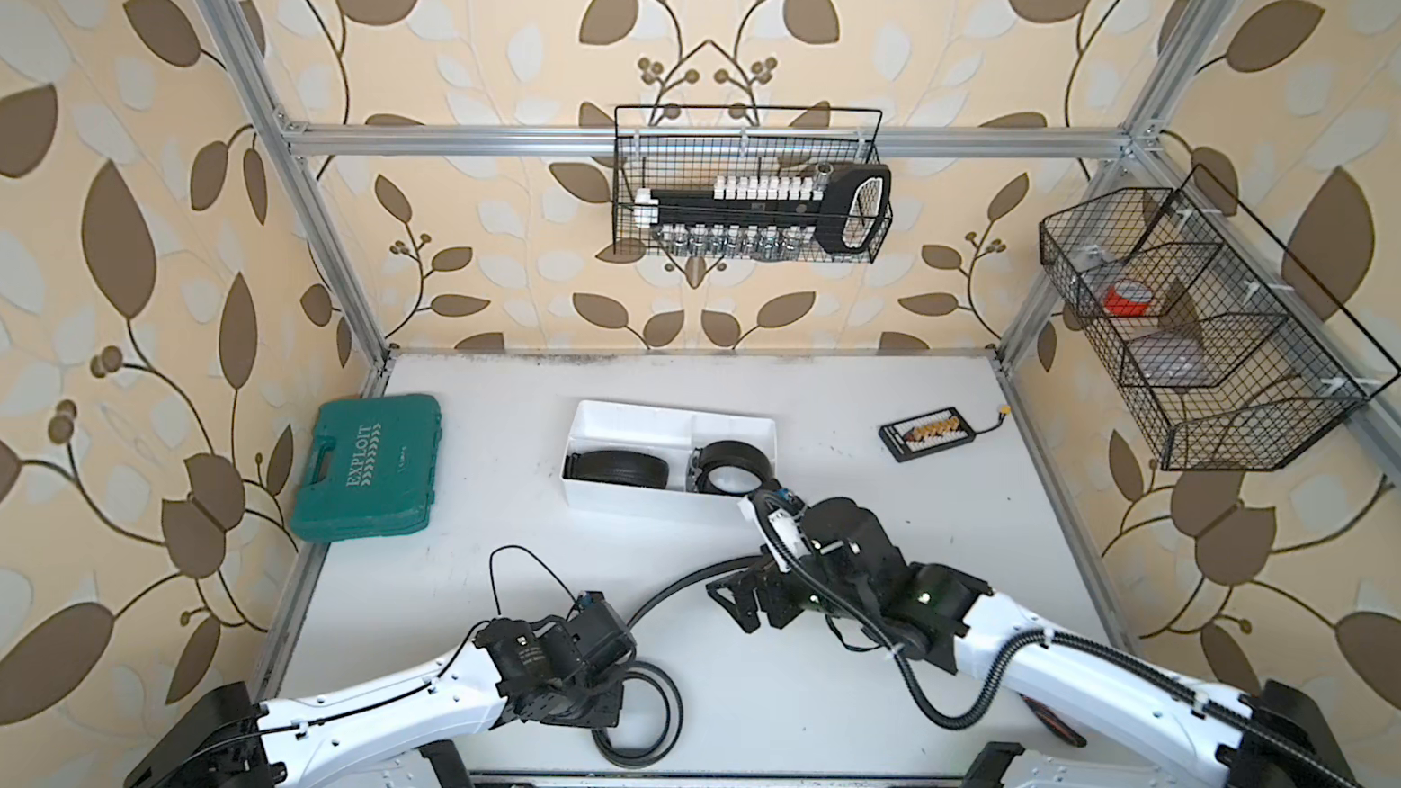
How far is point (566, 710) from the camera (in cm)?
66.6
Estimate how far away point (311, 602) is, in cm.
93.2
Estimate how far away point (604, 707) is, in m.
0.72
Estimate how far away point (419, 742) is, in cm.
51.6
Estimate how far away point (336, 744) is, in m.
0.46
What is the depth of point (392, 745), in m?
0.49
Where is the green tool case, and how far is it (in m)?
(372, 471), 1.002 m
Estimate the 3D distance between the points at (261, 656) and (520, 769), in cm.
41.9
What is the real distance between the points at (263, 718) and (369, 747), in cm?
7.3
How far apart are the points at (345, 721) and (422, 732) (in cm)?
6.1
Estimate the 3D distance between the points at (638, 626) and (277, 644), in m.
0.52
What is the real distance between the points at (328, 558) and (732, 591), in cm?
62.3
